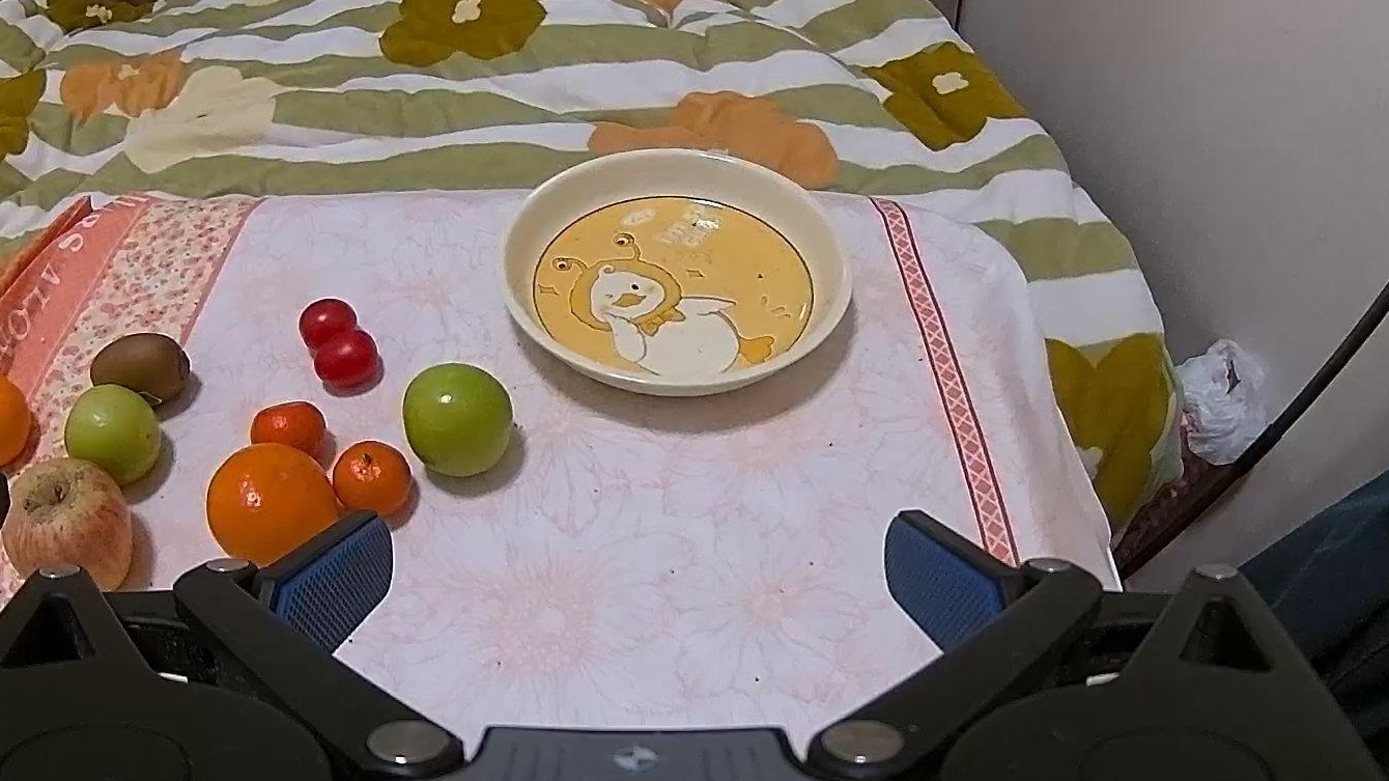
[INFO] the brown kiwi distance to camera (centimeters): 36.1
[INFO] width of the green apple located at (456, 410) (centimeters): 4.9
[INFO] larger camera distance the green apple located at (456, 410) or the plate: plate
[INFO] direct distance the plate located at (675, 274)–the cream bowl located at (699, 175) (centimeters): 8.1
